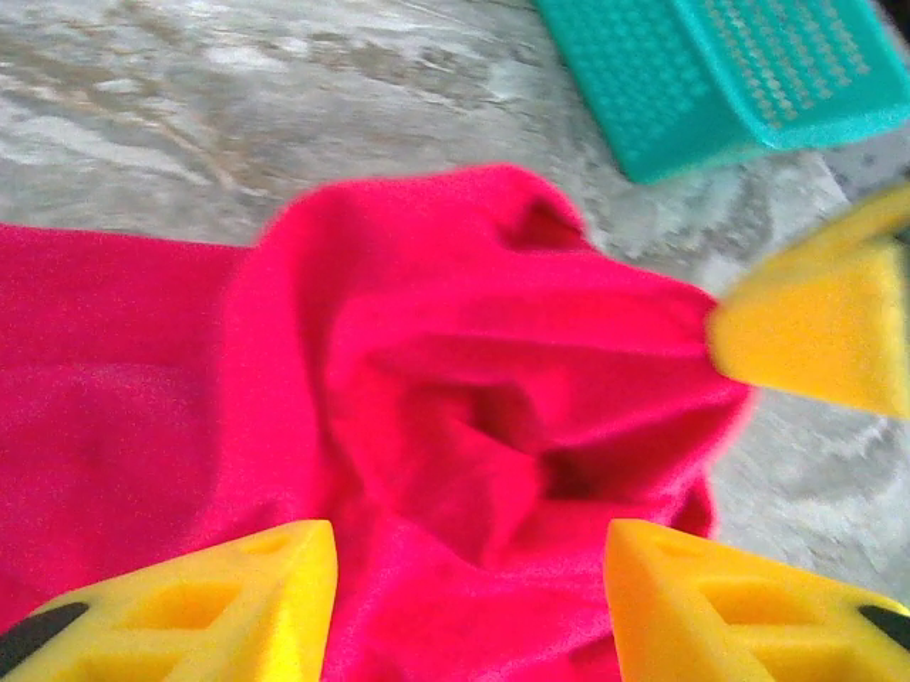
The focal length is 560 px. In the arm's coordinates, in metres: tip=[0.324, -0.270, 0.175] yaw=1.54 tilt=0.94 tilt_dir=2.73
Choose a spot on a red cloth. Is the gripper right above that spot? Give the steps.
Red cloth: at (165, 380)
Going straight down, the gripper lands at: (297, 565)
Gap right in the image ~ -0.058 m
Gap up in the image ~ 0.065 m
Image right, in the arm's axes = (cos(yaw), sin(yaw)) = (cos(1.54), sin(1.54)) = (0.031, 1.000)
Image up, in the arm's axes = (-sin(yaw), cos(yaw)) = (-1.000, 0.031)
Move = gap right * image right + gap up * image up = -0.058 * (0.031, 1.000) + 0.065 * (-1.000, 0.031) = (-0.067, -0.056) m
Goal = tip + move = (0.324, -0.270) + (-0.067, -0.056) = (0.257, -0.326) m
Length of the move = sqrt((-0.067)**2 + (-0.056)**2) = 0.087 m
Lined up (within 0.02 m)? 0.087 >= 0.02, so no
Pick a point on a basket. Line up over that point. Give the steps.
Basket: at (693, 84)
Going straight down, the gripper lands at: (297, 565)
Gap right in the image ~ 0.176 m
Gap up in the image ~ 0.254 m
Image right, in the arm's axes = (cos(yaw), sin(yaw)) = (cos(1.54), sin(1.54)) = (0.031, 1.000)
Image up, in the arm's axes = (-sin(yaw), cos(yaw)) = (-1.000, 0.031)
Move = gap right * image right + gap up * image up = 0.176 * (0.031, 1.000) + 0.254 * (-1.000, 0.031) = (-0.249, 0.184) m
Goal = tip + move = (0.324, -0.270) + (-0.249, 0.184) = (0.075, -0.086) m
Length of the move = sqrt((-0.249)**2 + 0.184**2) = 0.310 m
Already lined up (within 0.02 m)? 0.310 >= 0.02, so no
